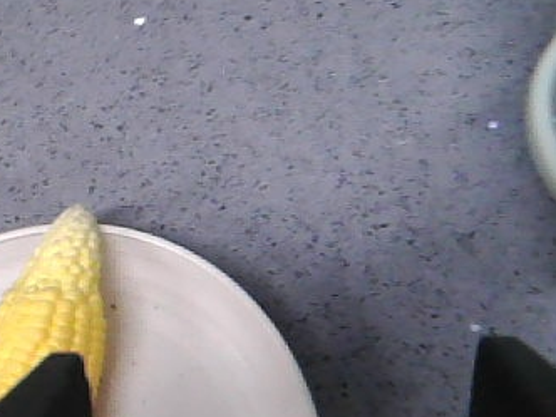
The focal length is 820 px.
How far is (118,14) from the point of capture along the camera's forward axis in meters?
0.372

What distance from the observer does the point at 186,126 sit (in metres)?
0.349

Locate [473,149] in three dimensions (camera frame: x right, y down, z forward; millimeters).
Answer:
(78, -23, 329)

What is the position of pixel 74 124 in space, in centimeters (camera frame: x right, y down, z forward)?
(-8.7, -3.6, 35.6)

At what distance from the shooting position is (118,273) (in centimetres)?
31.2

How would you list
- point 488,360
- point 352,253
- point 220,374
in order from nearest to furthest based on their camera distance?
1. point 488,360
2. point 220,374
3. point 352,253

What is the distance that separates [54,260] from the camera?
28.5 cm

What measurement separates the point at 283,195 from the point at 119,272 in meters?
0.072

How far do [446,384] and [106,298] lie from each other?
130 millimetres

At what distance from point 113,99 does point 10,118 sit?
1.79 inches

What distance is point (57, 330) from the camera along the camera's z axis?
273mm

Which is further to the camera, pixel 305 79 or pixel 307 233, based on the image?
pixel 305 79

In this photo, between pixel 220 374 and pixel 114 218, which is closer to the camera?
pixel 220 374

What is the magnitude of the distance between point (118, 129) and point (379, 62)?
114mm

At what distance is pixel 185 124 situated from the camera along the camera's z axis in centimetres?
34.9

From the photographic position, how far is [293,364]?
28.1 cm

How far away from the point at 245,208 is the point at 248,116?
0.041 metres

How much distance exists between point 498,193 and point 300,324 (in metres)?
0.092

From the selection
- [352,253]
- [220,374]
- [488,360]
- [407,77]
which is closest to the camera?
[488,360]

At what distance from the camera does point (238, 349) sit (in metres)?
0.295

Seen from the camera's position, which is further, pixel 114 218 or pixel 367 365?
pixel 114 218

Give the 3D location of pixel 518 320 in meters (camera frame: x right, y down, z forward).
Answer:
(0.088, 0.041, 0.305)

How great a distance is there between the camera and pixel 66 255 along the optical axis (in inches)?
11.27
